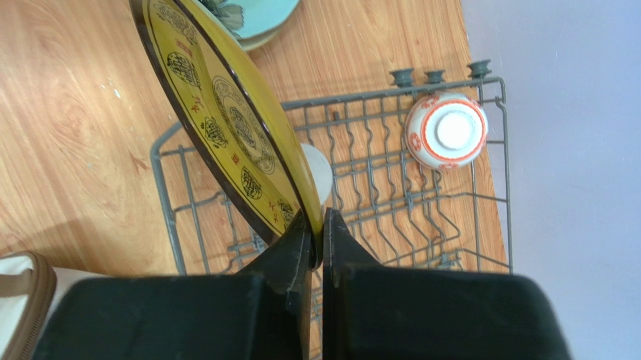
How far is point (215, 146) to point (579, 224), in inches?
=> 20.2 in
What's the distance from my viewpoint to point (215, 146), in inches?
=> 7.6 in
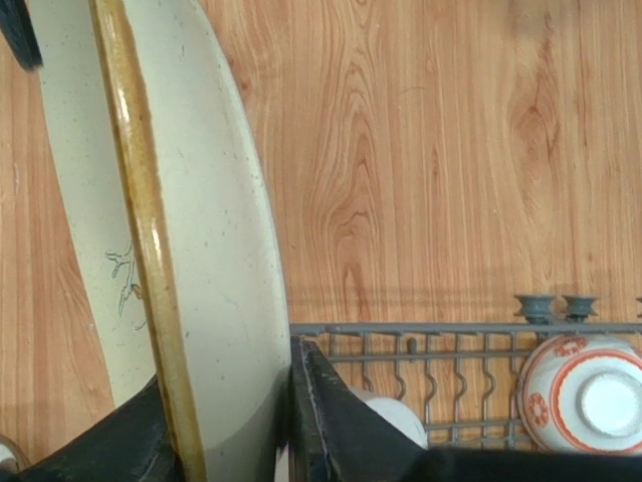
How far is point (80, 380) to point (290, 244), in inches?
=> 7.1 in
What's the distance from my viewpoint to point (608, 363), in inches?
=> 20.3 in
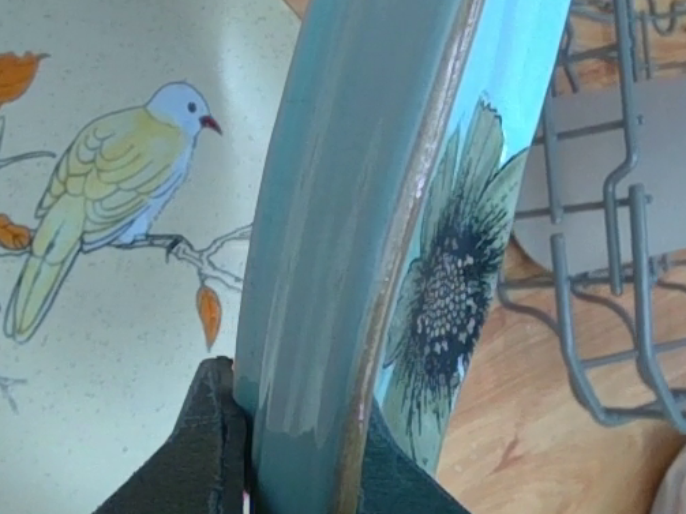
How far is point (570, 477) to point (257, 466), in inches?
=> 15.3 in
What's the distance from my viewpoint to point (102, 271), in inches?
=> 10.8 in
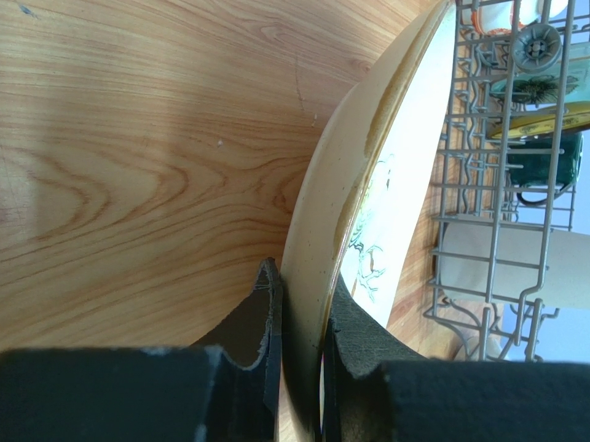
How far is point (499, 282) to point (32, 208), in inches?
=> 13.7 in
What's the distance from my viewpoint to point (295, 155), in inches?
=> 7.5 in
